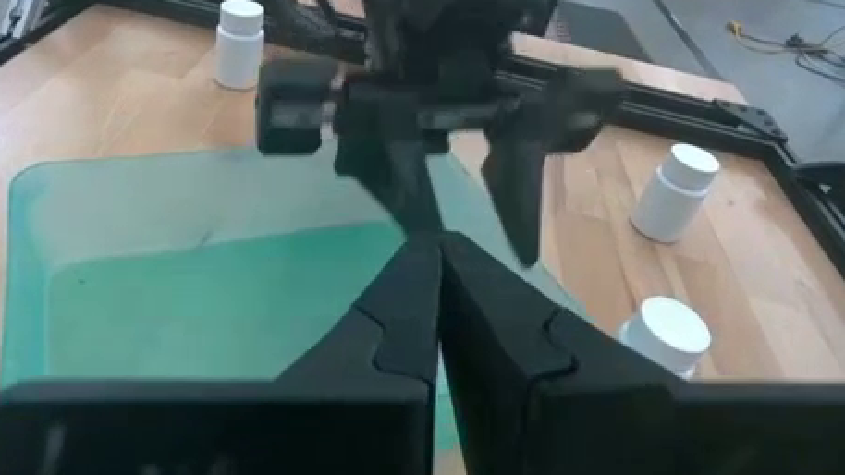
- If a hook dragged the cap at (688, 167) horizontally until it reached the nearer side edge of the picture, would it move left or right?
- right
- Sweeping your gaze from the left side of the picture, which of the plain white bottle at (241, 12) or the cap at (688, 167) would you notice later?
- the cap
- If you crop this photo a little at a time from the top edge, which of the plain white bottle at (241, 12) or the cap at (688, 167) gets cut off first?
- the plain white bottle
